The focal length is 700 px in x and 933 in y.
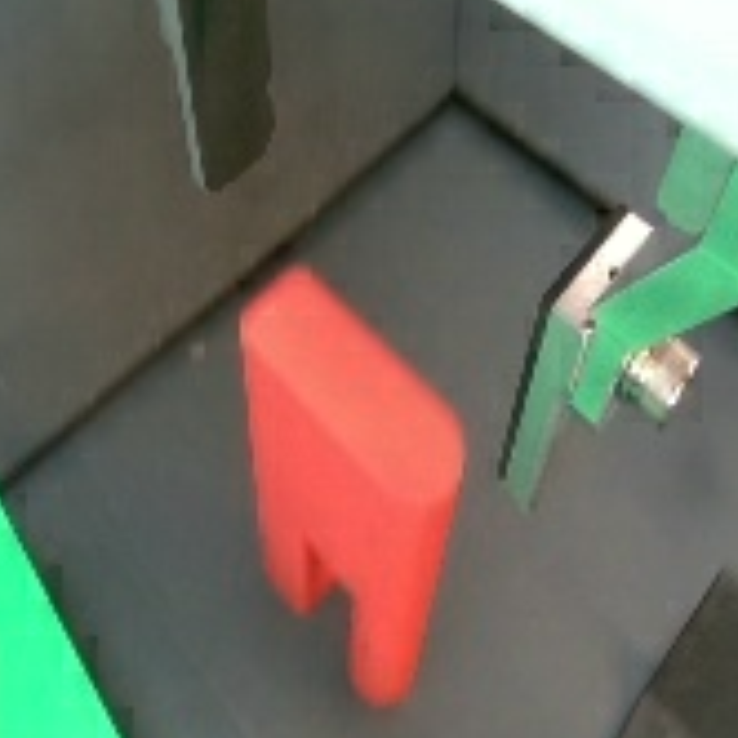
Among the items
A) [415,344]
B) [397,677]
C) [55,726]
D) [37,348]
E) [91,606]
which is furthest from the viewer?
[415,344]

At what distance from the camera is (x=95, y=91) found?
27.4cm

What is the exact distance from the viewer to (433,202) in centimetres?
35.4

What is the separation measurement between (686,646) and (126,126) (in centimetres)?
25.3

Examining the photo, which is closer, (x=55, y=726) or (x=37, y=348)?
(x=55, y=726)

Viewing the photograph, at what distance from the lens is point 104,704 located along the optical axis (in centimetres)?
22.0

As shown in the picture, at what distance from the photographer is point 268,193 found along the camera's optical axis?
319 millimetres

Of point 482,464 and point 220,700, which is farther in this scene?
point 482,464

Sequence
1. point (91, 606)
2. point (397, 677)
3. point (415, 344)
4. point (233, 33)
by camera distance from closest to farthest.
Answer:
point (233, 33), point (397, 677), point (91, 606), point (415, 344)

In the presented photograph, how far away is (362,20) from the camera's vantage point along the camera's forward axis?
0.35 m

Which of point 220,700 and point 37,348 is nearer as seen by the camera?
point 220,700

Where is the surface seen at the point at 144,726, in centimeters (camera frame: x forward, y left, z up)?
(22.4, 7.5, -9.0)

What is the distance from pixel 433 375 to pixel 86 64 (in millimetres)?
169

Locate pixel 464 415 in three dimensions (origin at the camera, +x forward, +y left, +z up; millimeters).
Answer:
(293, -40, -15)

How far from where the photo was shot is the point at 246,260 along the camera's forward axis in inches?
12.33

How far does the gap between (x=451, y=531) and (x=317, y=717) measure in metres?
0.07

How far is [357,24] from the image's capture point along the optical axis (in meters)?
0.35

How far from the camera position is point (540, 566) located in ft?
0.86

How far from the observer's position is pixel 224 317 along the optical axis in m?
0.31

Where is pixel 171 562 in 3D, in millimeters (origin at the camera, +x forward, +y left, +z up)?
(252, 74, -54)

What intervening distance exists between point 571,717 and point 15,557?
0.602ft

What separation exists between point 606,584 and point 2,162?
255 mm

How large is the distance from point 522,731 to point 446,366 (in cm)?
11.9
